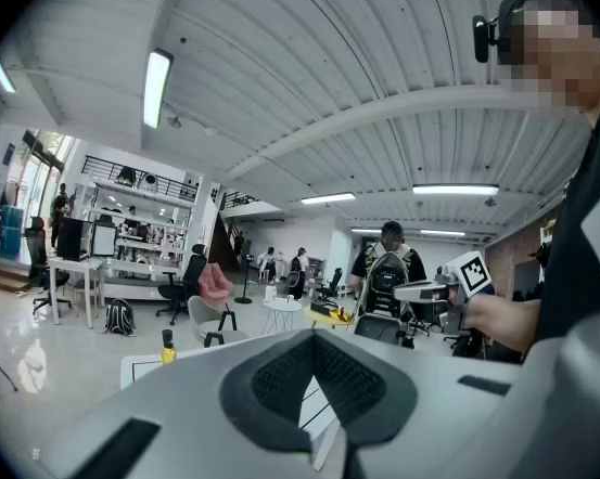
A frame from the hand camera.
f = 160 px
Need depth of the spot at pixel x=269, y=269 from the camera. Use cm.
502.3 cm, roughly.
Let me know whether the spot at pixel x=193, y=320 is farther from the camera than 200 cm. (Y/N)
N.
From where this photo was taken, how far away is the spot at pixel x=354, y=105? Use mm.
Close to 1414 mm.
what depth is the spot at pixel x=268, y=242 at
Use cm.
Looks like 596.1 cm.
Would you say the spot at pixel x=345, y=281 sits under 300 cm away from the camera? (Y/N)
N.
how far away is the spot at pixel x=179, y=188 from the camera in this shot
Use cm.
It's about 722.5 cm away.
